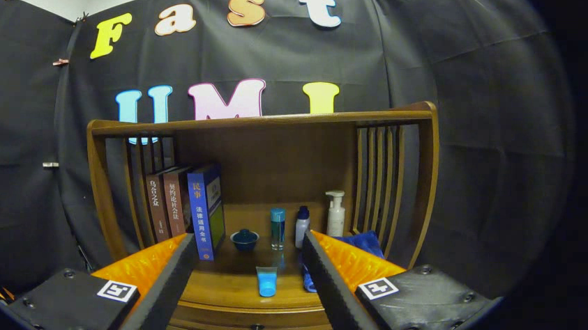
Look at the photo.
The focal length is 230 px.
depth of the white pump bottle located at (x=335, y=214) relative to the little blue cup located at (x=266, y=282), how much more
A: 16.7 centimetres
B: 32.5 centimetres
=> A
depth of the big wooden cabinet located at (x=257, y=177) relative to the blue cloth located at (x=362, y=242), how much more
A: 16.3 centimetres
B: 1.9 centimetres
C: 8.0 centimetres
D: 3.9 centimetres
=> A
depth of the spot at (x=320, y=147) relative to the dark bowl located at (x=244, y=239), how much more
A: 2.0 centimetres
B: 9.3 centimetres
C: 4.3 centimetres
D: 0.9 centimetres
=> B
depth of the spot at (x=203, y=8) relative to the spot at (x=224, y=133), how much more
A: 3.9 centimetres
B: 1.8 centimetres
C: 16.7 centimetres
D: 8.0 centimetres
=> C
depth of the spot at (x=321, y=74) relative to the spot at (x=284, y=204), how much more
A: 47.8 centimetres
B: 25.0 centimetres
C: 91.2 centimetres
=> B
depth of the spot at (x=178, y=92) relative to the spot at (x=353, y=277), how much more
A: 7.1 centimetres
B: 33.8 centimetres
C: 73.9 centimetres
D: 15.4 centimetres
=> C
